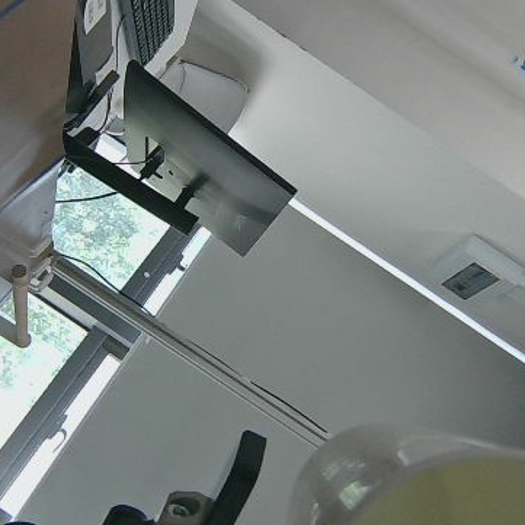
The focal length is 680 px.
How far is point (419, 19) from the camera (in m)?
2.38
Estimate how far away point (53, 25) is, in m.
0.78
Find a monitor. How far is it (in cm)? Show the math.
Position in the image: (192, 163)
Opposite edges: (124, 108), (268, 223)
Size in pixels = √((268 − 124)² + (223 − 108)²) = 184 px
Physical size ≈ 31.0 cm
Distance = focal length × physical size ÷ size in pixels = 680 × 31.0 ÷ 184 = 114.6 cm
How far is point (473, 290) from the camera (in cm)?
270.2
